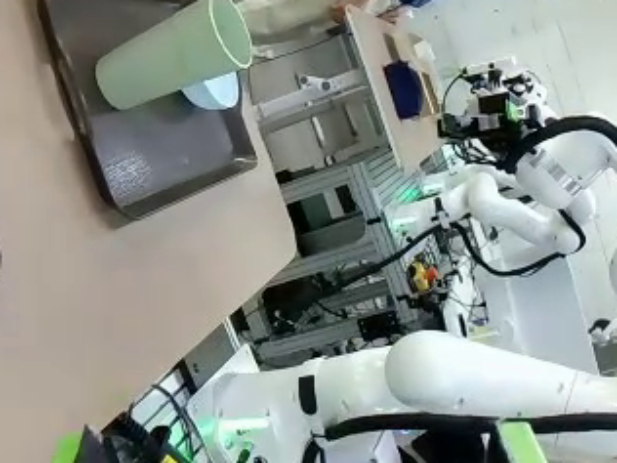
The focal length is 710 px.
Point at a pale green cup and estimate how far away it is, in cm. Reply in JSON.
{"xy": [196, 45], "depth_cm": 68.8}
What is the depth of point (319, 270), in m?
2.563
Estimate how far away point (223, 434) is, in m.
1.003
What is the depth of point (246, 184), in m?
1.052
